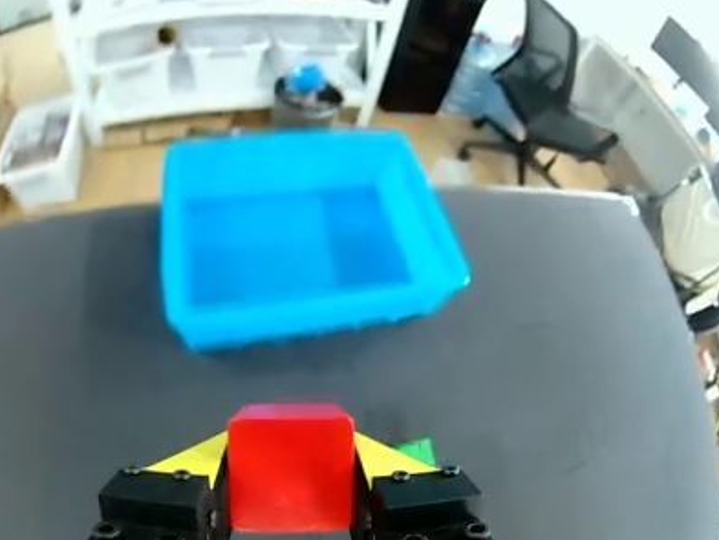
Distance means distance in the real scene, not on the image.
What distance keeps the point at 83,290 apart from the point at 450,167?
1585 millimetres

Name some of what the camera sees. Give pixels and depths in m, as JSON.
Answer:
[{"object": "red cube", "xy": [289, 482], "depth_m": 0.086}]

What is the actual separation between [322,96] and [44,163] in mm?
1010

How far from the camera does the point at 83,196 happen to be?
112.2cm

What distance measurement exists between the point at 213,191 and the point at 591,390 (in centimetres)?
46.7

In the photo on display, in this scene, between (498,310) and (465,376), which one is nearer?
(465,376)

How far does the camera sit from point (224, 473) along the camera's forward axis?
0.085 metres

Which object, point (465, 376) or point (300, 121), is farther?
point (300, 121)

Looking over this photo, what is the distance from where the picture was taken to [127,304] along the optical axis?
28.5cm

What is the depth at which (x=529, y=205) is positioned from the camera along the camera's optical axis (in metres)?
0.498

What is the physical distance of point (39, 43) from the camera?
1552mm

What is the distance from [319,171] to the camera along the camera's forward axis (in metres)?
0.373

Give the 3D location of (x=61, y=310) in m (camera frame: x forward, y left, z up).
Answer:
(0.261, 0.257, -0.033)

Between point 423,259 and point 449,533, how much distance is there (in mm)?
296

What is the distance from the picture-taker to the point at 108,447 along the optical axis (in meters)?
0.222

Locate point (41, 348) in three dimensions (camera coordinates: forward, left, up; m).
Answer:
(0.238, 0.264, -0.064)

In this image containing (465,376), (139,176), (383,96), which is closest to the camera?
(465,376)

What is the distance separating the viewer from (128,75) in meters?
1.050
